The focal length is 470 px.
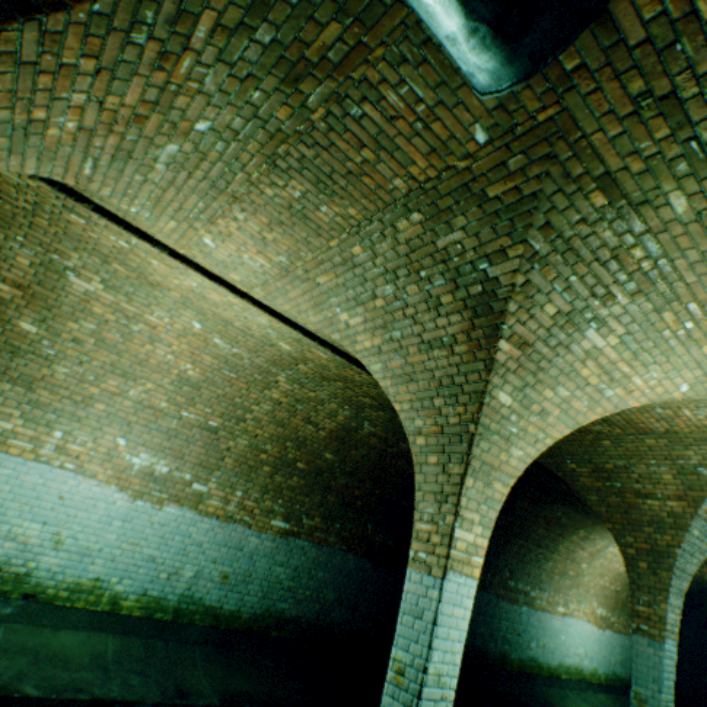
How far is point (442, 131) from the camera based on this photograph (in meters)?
3.08

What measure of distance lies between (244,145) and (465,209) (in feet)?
5.62

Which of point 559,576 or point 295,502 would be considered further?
point 559,576

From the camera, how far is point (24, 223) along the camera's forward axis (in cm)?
574

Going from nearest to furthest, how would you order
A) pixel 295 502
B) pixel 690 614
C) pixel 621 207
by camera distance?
pixel 621 207
pixel 295 502
pixel 690 614

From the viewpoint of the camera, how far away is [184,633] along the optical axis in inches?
280

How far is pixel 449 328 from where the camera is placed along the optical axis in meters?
4.21

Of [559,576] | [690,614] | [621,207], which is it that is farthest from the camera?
[690,614]

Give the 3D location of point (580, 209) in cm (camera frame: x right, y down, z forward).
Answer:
(157, -98, 316)

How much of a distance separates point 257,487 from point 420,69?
710 cm

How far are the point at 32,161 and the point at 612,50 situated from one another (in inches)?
143

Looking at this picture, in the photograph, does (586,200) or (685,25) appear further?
(586,200)

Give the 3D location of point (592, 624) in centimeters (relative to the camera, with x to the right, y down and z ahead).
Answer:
(777, 880, 1402)

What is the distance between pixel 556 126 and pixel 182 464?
6965mm

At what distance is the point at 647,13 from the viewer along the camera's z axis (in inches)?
82.3

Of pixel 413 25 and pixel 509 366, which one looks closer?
pixel 413 25

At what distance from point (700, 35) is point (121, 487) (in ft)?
25.8

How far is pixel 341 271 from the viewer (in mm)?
4722

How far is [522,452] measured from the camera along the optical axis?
177 inches

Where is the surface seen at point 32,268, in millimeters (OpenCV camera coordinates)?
(-3913, -1011, 6147)

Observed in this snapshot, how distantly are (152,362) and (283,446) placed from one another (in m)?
2.63

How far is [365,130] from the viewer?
3.26 m

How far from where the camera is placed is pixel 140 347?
22.9ft
